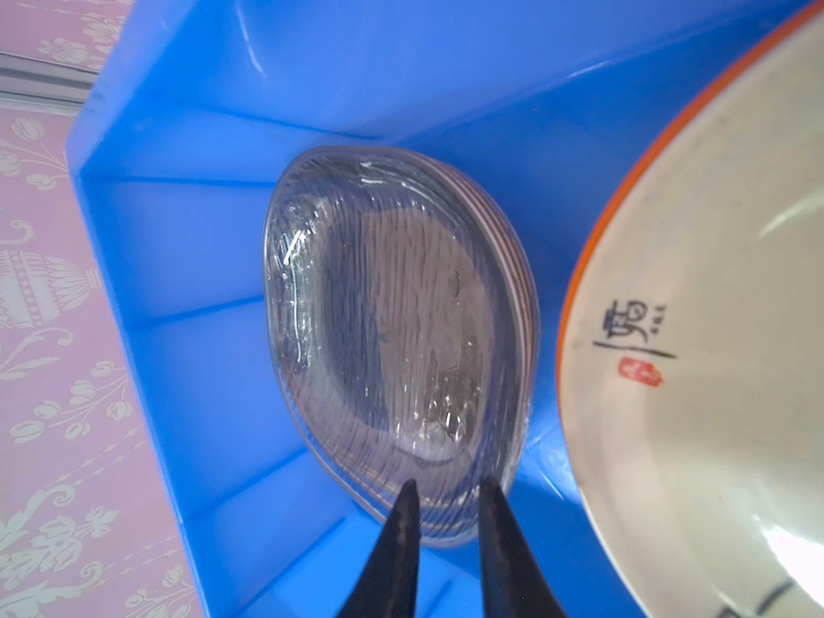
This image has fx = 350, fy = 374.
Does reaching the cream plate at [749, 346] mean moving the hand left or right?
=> Right
